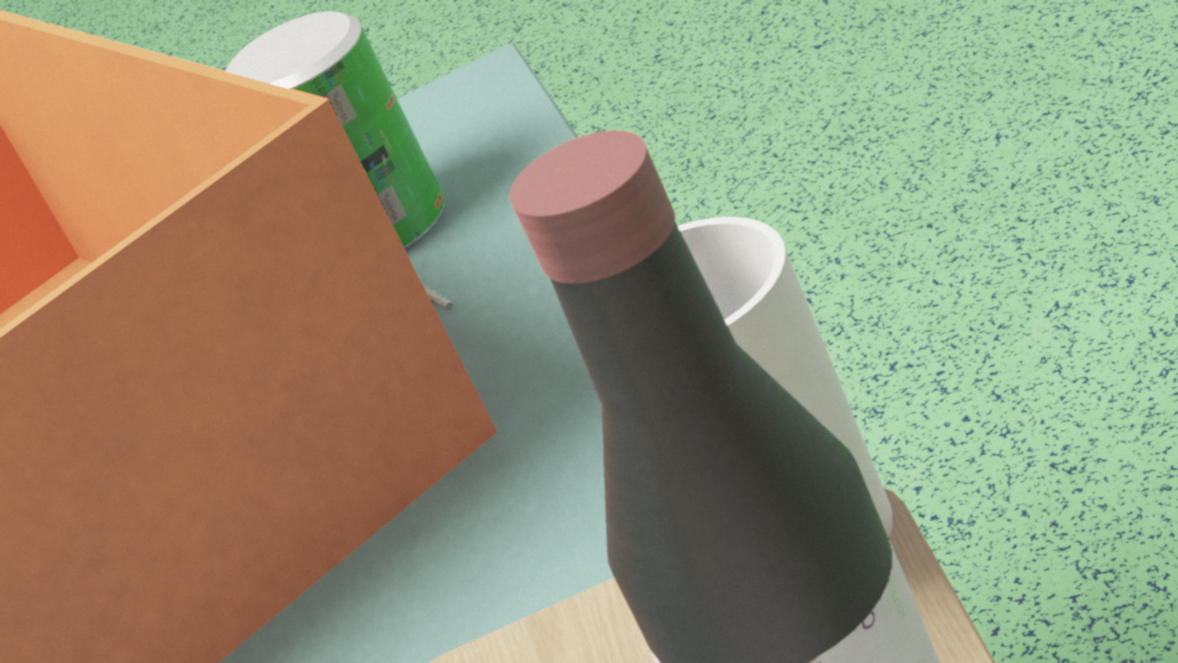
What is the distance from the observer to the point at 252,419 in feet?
3.097

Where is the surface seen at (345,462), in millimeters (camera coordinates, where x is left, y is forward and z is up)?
(99, 975, -53)

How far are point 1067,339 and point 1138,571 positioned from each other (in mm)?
308

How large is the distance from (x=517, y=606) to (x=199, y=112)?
27.1 cm

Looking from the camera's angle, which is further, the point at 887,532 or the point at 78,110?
the point at 78,110

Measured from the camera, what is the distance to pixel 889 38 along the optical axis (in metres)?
2.535

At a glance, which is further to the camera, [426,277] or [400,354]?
[426,277]

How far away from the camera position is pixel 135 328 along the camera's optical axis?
904 millimetres

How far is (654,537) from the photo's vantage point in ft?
1.682

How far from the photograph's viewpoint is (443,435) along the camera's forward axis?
1002 millimetres

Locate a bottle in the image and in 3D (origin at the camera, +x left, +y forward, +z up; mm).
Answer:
(706, 442), at (-25, 503, -23)

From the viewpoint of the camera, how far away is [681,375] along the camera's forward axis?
1.632ft

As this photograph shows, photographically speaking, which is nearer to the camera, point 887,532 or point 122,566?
point 887,532

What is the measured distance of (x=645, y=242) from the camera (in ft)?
1.586

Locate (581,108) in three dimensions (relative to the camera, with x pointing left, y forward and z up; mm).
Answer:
(8, 2678, 248)

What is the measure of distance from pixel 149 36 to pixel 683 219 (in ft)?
4.153

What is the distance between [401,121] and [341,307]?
234mm

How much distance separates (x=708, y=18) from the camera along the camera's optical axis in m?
2.742
